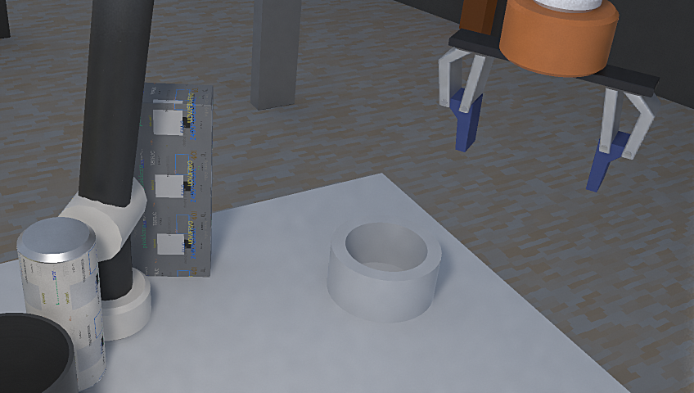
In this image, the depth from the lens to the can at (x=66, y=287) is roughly fifty-eight centimetres.
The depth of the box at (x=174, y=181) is seventy-one centimetres.
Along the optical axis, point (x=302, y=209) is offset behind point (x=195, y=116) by twenty centimetres.
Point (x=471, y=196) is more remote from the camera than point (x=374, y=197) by one hundred fifty-one centimetres.
